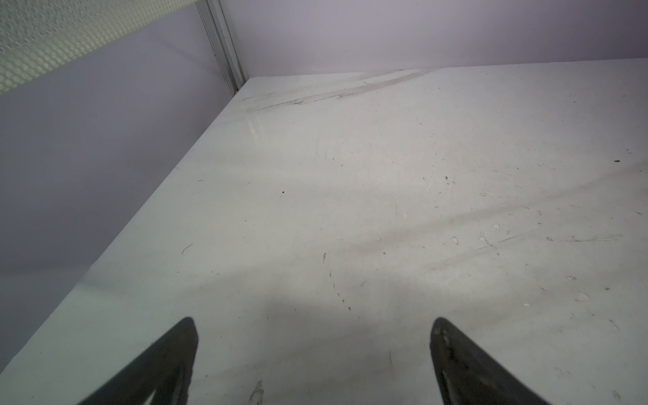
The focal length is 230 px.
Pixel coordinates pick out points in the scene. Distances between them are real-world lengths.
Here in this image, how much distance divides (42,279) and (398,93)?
424 millimetres

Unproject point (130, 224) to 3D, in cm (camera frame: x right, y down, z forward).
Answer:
(-19.4, 2.1, 22.4)

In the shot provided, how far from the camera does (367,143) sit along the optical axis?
0.256 meters

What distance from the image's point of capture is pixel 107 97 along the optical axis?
0.799 feet

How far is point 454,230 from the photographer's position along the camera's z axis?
17.9cm

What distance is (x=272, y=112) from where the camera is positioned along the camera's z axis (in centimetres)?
32.7

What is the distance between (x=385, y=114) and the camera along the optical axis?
288 millimetres

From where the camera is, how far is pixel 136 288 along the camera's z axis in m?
0.179

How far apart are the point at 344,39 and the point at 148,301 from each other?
41.3cm

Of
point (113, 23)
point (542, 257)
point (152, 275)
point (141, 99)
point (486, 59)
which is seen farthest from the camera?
point (486, 59)

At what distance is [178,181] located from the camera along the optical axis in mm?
257

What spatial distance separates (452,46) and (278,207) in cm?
35.6

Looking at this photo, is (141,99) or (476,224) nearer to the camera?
(476,224)

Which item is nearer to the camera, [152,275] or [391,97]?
[152,275]

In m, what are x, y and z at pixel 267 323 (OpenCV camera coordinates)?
(-0.038, 0.074, 0.152)

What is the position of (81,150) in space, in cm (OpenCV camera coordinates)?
(-24.4, -4.9, 22.2)

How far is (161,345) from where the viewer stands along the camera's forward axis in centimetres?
7.5

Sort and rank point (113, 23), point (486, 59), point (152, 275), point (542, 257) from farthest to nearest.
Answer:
point (486, 59) → point (152, 275) → point (542, 257) → point (113, 23)

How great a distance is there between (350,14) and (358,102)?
0.478 feet

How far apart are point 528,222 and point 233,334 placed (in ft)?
0.728

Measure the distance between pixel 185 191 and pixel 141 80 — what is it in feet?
0.514

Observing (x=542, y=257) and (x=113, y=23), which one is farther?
(x=542, y=257)

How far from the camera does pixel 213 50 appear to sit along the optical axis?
0.397m
